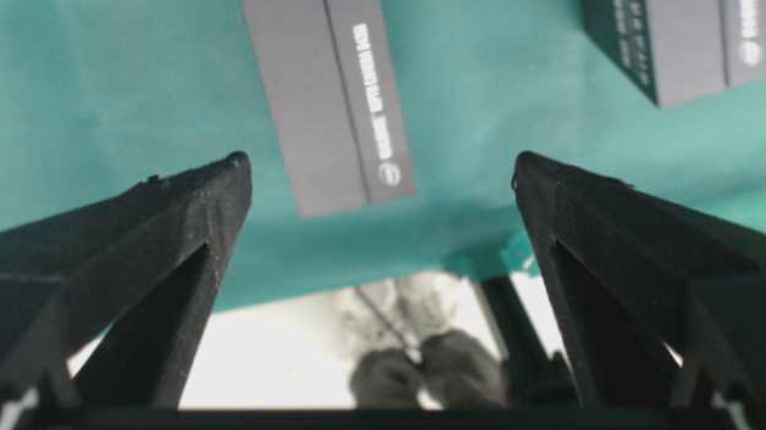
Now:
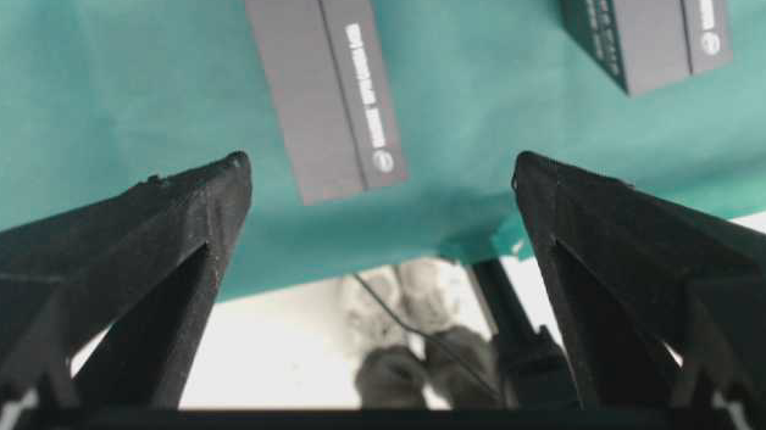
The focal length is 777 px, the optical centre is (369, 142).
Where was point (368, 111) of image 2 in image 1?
[375, 120]
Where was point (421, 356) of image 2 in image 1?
[417, 360]
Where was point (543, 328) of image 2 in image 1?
[557, 354]
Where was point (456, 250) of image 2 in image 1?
[464, 265]
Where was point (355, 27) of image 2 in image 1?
[362, 27]
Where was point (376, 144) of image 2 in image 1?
[382, 155]
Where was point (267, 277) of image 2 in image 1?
[260, 290]
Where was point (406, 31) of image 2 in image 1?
[416, 31]
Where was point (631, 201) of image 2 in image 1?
on the gripper
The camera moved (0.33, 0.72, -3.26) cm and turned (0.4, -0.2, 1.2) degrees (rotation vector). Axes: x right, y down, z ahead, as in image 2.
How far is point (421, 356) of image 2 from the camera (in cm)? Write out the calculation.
Same point in image 1: (417, 360)
Lens distortion: small
Without the rotation = (417, 360) rotated by (-0.4, 0.2, -1.2) degrees = (424, 365)
Shift in y = 365 − 356 = 9 px, too small to triangulate
Depth ≈ 141.9 cm
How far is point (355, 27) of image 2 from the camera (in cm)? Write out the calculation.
Same point in image 1: (362, 27)
Lens distortion: small
Without the rotation = (362, 27) rotated by (-0.4, 0.2, -1.2) degrees = (362, 33)
Shift in x = 362 − 355 = 7 px, too small to triangulate
Depth ≈ 33.0 cm
